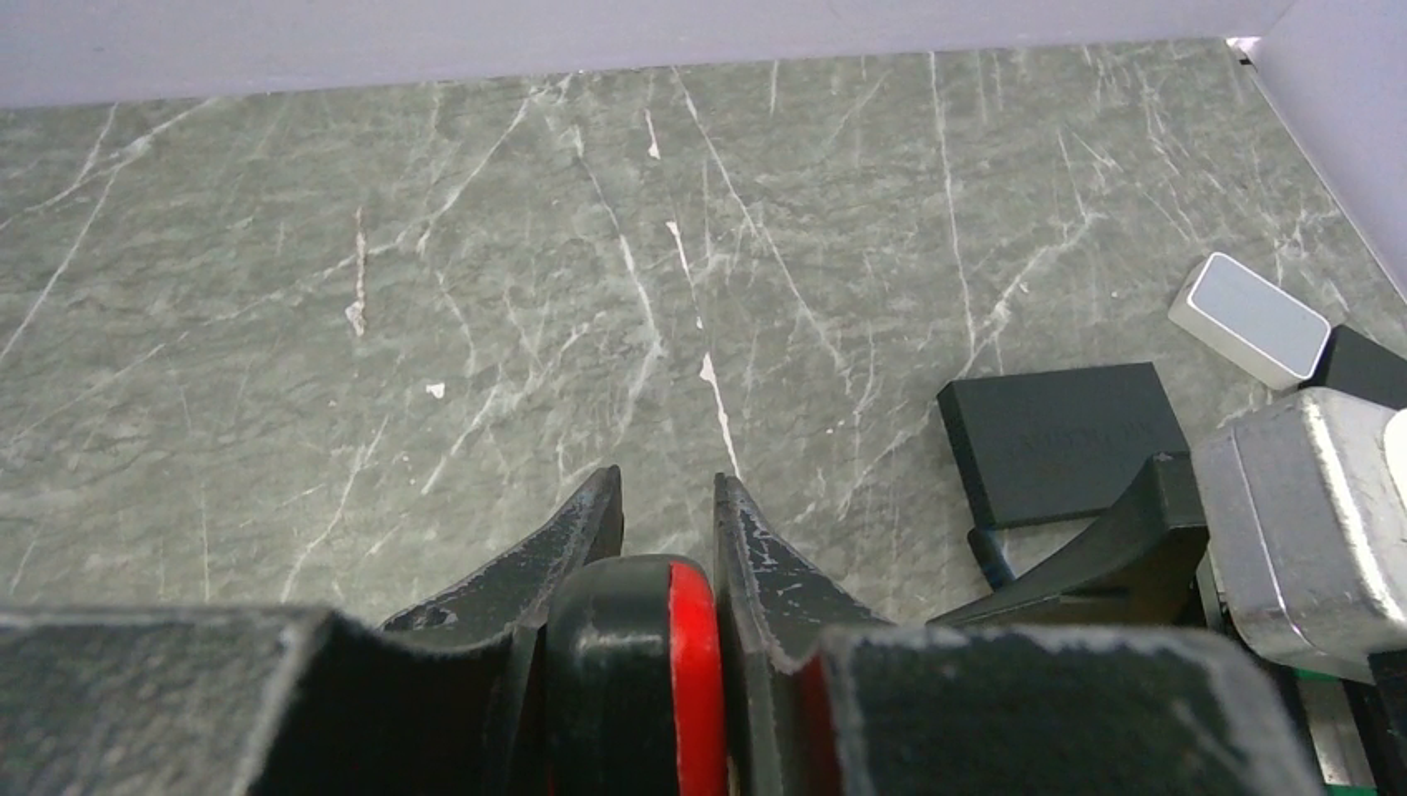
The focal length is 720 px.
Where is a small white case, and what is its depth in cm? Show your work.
Position in the image: (1233, 310)
Edges: (1189, 280), (1316, 365)
Span in the image = √((1316 − 1189)² + (365 − 280)²) = 153 px
Physical span ≈ 10.9 cm
Distance from the camera = focal length × physical span ÷ span in the image = 720 × 10.9 ÷ 153 = 51.3 cm
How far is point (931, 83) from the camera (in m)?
0.63
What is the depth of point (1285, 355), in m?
0.53
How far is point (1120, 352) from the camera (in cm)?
53.9
